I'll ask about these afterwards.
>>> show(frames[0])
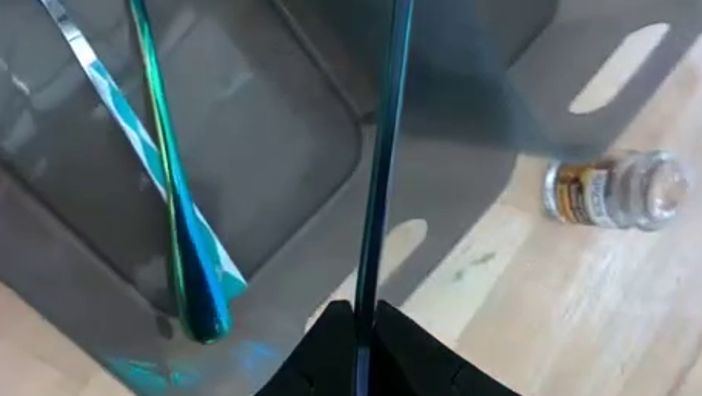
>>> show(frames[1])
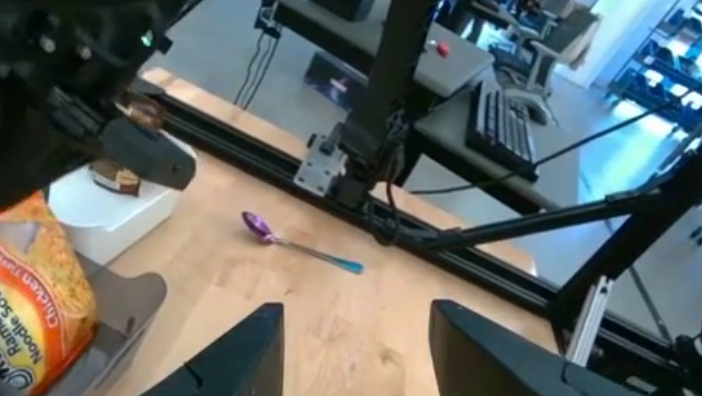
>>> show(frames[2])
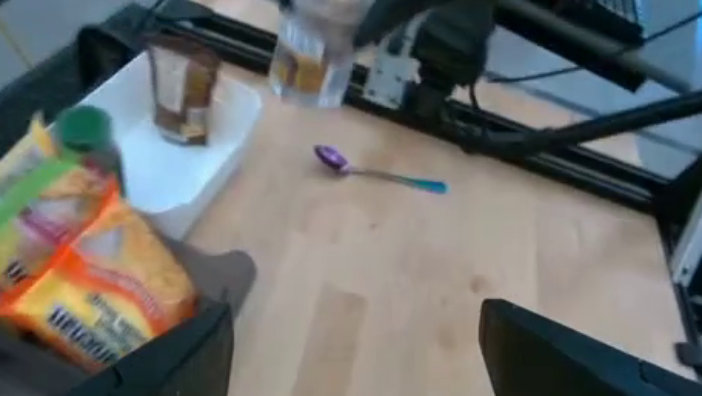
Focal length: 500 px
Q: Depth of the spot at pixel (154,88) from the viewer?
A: 0.510 m
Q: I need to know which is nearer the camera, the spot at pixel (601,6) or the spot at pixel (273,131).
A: the spot at pixel (273,131)
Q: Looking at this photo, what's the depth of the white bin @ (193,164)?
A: 0.538 m
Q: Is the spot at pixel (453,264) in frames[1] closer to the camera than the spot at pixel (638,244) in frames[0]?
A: no
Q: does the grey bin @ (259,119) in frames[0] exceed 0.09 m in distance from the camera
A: yes
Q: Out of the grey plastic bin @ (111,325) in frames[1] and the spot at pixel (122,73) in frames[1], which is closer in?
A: the spot at pixel (122,73) in frames[1]
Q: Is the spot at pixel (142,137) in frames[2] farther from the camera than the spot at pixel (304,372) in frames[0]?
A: yes
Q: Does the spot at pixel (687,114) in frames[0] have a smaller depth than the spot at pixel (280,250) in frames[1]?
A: yes
